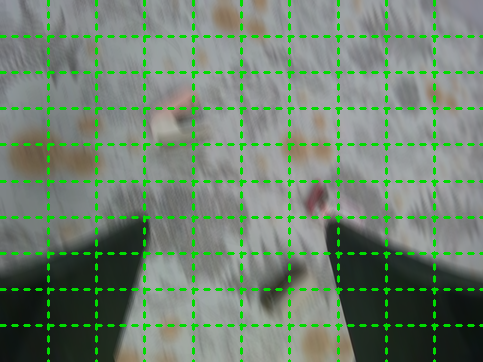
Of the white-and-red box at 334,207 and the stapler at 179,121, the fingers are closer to the stapler.
